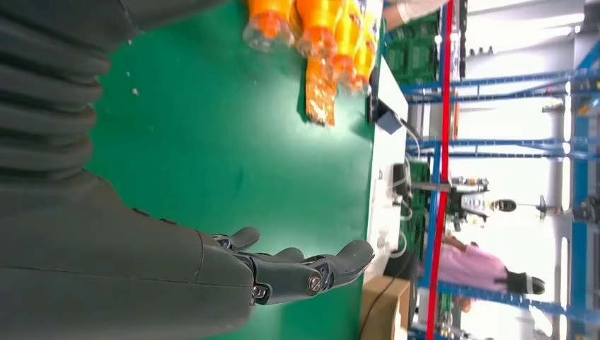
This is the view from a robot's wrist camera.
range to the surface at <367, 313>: 80.9 cm
